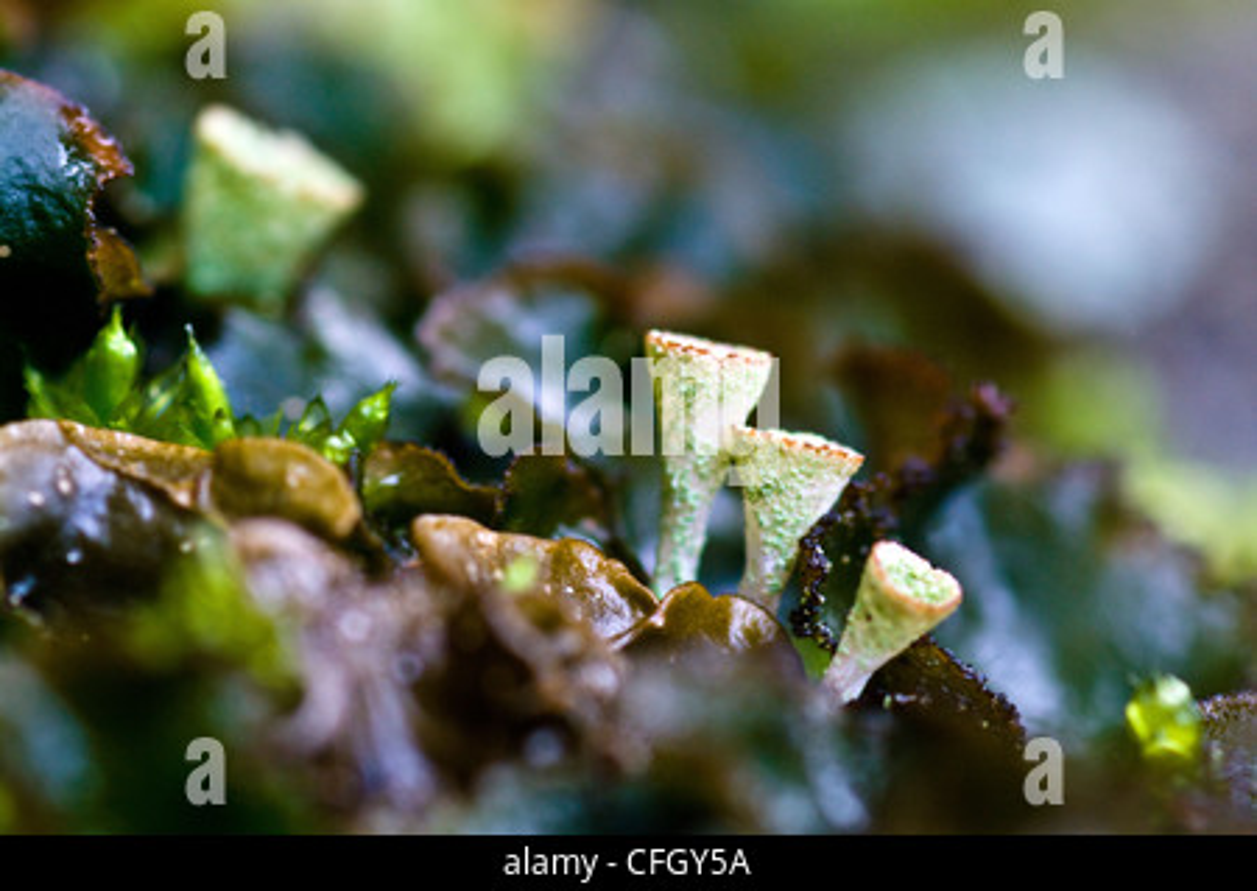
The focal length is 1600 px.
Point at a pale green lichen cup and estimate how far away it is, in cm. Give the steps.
Position in the image: (696, 437)
Edges: (669, 590), (710, 342)
Span in the image = √((710 − 669)² + (590 − 342)²) = 251 px
Physical span ≈ 1.2 cm
Depth = focal length × physical span ÷ span in the image = 1600 × 1.2 ÷ 251 = 7.6 cm
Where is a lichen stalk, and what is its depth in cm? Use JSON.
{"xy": [889, 615], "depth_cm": 6.8}
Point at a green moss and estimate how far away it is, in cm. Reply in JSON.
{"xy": [1166, 722], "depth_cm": 7.2}
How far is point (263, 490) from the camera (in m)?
0.067
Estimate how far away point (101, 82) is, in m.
0.111
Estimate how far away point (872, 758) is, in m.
0.066
